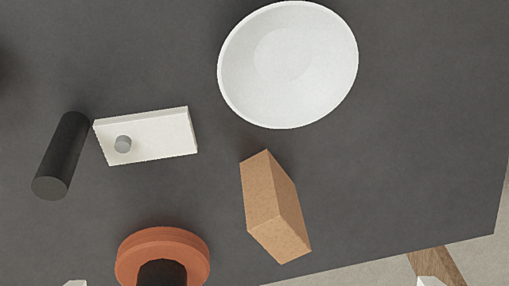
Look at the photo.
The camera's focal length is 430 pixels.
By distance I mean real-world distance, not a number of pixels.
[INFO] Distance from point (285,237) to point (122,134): 143 mm
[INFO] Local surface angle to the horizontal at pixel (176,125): 0 deg
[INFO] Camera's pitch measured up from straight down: 38 deg
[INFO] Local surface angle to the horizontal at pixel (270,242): 0 deg
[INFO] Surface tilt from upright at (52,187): 90 deg
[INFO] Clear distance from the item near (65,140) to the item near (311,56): 105 mm
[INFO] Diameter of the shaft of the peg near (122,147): 12 mm
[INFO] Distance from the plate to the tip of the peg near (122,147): 8 mm
